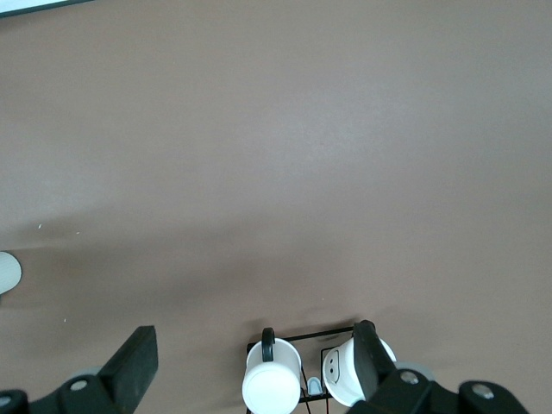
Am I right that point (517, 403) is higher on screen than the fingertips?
no
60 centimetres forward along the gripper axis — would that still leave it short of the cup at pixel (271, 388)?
no
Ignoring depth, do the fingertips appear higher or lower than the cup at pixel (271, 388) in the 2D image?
higher
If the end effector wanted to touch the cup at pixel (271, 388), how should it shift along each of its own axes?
right by 0.4 centimetres / down by 23.7 centimetres / forward by 29.2 centimetres
